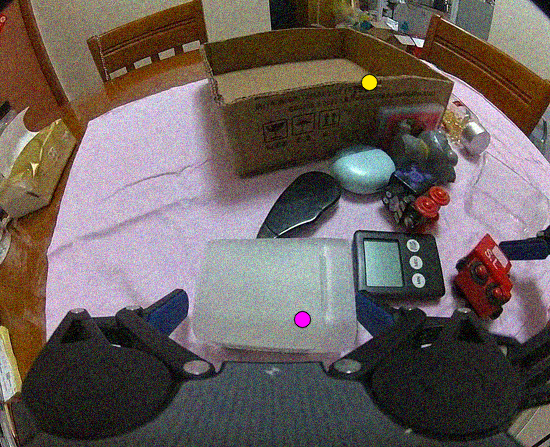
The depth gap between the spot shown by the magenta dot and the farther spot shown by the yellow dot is 6.2 centimetres.
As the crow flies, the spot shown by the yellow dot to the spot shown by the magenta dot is 18.6 centimetres.
